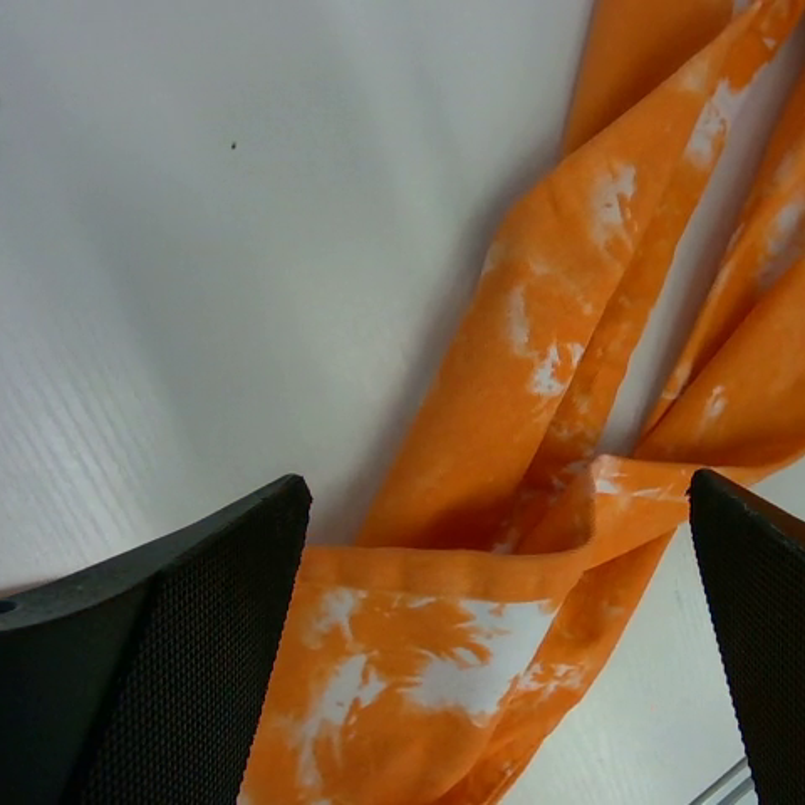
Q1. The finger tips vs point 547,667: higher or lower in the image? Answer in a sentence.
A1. The finger tips are higher in the image.

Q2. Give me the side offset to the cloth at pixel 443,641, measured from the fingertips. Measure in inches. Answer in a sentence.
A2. The lateral shift required before the jaws line up with the cloth at pixel 443,641 is 0.8 inches left.

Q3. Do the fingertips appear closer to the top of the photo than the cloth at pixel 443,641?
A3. Yes.

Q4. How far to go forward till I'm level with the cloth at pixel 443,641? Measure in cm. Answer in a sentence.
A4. To be level with the cloth at pixel 443,641, the gripper must still advance 1.2 centimeters.

